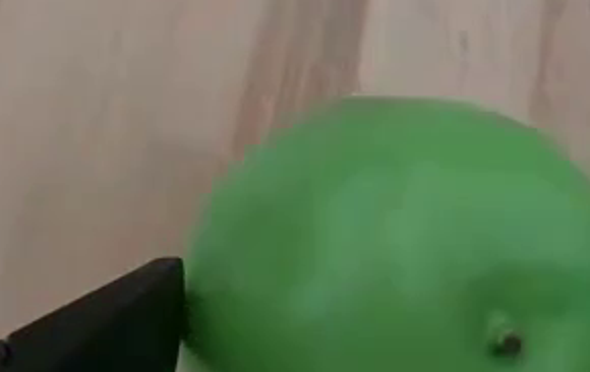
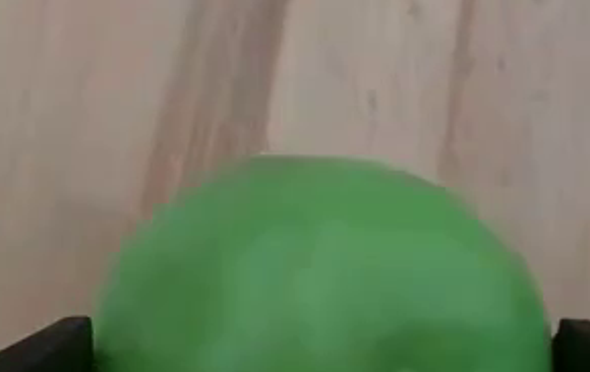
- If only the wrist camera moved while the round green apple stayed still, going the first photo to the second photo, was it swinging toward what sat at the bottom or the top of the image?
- the top
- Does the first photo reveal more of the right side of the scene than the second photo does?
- no
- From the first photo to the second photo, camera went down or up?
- up
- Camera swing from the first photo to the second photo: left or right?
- right
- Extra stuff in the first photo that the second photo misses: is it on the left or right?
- left
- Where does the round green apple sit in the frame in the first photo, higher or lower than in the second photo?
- higher
